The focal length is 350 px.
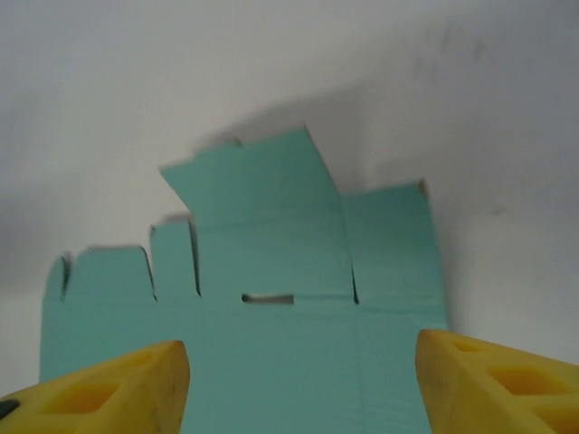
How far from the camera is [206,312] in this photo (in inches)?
8.23

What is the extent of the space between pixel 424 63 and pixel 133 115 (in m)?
0.20

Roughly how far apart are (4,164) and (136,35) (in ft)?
0.70

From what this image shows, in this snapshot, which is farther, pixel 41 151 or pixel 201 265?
pixel 41 151

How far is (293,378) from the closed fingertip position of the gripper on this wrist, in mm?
96

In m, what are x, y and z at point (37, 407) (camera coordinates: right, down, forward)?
(-0.046, 0.034, 0.063)

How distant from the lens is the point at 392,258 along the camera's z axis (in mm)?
158

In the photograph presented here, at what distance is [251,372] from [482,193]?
14.5 centimetres

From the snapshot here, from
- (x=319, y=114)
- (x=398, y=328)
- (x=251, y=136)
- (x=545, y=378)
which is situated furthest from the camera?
(x=251, y=136)

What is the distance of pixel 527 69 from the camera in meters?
0.14

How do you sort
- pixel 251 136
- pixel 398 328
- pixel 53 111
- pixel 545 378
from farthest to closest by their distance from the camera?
1. pixel 53 111
2. pixel 251 136
3. pixel 398 328
4. pixel 545 378

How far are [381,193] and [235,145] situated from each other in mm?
90

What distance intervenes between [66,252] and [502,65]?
1.051 ft

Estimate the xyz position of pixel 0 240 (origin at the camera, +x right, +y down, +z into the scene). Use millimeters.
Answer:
(-288, 23, 347)

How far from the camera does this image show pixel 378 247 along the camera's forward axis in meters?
0.16

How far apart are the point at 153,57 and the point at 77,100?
0.10 m

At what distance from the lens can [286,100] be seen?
193mm

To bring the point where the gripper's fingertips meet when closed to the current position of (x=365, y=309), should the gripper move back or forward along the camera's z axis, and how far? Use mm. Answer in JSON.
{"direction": "forward", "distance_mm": 69}

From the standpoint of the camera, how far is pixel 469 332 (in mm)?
141

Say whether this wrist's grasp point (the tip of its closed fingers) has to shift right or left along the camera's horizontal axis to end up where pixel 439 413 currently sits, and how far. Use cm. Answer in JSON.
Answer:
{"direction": "right", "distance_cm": 3.3}

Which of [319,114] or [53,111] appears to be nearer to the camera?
[319,114]

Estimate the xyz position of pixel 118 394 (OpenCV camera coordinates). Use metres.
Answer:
(-0.032, 0.033, 0.066)

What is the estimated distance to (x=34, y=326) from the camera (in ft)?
0.99

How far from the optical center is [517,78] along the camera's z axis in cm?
13.9

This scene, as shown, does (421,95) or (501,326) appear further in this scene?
(421,95)

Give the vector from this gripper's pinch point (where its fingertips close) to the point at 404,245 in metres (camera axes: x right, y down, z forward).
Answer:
(0.049, -0.023, 0.062)

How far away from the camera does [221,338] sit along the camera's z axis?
20.2cm
